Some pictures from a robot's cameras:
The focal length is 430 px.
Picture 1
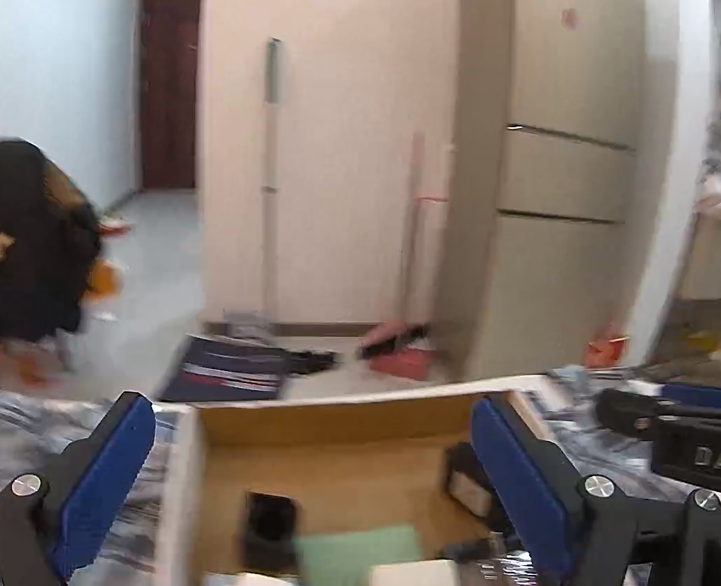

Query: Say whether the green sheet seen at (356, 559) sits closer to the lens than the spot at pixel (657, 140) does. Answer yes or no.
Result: Yes.
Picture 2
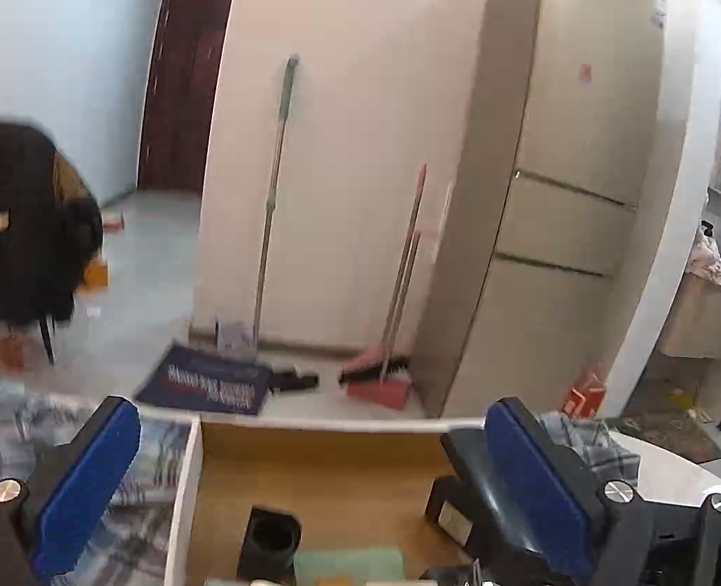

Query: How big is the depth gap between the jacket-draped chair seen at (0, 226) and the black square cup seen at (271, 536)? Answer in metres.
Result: 0.70 m.
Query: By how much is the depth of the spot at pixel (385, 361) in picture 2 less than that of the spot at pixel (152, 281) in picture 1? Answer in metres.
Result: 0.56 m.
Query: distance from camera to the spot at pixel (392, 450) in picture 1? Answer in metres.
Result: 0.29 m.
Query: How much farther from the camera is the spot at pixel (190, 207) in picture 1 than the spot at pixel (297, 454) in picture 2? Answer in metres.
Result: 3.14 m.
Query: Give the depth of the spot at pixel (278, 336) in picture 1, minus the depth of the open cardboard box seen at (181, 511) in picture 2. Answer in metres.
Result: 1.56 m.
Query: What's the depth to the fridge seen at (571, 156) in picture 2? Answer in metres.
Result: 1.12 m.
